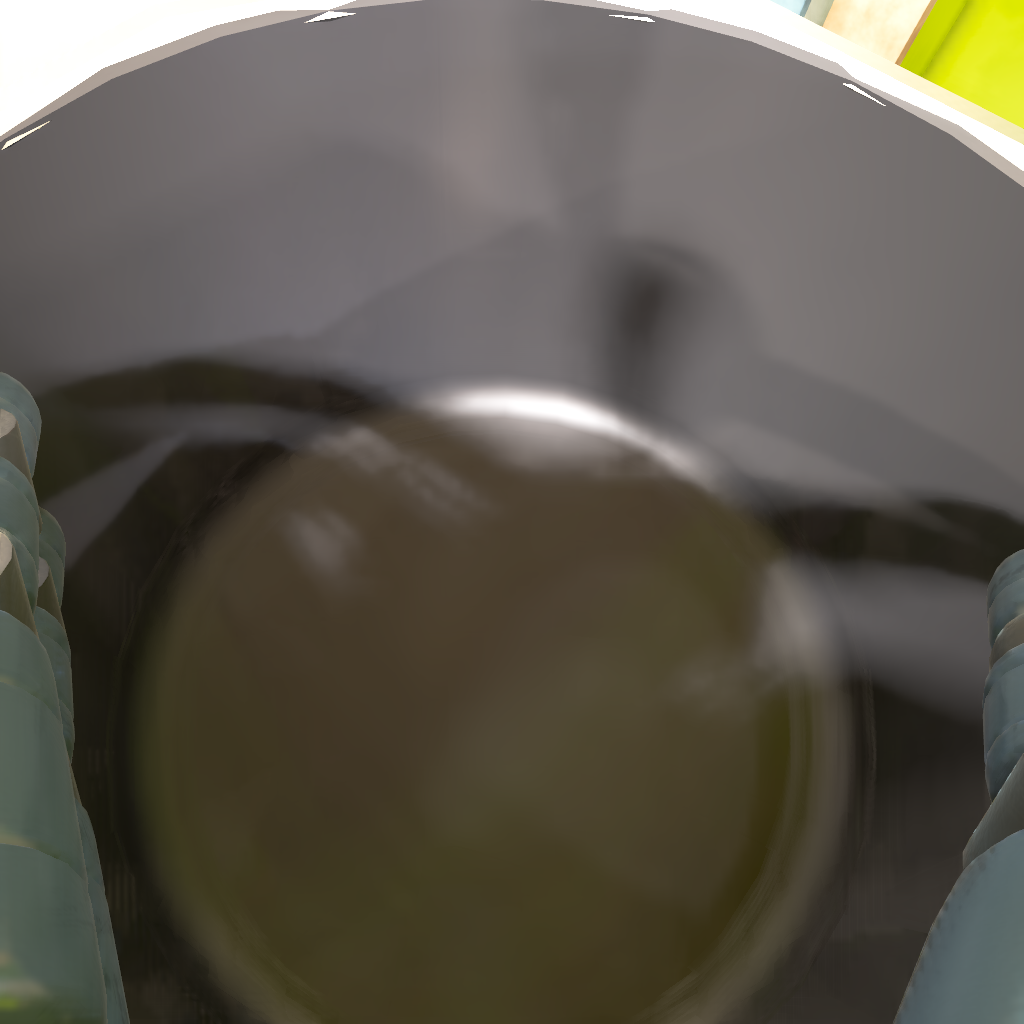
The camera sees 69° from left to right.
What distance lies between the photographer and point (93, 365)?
0.148 meters

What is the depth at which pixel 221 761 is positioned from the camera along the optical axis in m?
0.191

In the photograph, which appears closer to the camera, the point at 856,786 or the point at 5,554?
the point at 5,554

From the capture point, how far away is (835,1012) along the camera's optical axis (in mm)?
148

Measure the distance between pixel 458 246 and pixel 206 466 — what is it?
0.293 feet

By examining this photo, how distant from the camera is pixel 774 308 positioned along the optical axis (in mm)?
177

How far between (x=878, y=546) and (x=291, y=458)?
6.50 inches

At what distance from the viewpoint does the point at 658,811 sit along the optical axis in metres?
0.193

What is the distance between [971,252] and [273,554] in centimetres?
18.3

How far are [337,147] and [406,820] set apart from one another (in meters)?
0.158

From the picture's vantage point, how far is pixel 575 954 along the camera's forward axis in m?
0.178

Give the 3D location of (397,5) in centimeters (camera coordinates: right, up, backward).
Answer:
(-2.0, 9.1, -13.2)

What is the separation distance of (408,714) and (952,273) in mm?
161

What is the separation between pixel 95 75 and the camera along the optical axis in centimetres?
11.8

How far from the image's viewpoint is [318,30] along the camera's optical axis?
0.132 metres

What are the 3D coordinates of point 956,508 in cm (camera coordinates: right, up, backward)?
(9.5, 0.1, -15.9)

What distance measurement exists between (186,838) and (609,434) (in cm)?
16.4

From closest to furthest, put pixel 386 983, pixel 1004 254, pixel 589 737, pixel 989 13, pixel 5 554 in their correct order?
pixel 5 554, pixel 1004 254, pixel 386 983, pixel 589 737, pixel 989 13

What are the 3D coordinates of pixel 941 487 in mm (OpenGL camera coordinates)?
(94, 5, -161)

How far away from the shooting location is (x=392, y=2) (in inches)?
5.18

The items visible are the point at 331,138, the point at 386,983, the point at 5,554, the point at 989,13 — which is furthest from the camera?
the point at 989,13

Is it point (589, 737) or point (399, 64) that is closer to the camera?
point (399, 64)

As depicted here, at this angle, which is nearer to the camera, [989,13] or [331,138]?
[331,138]
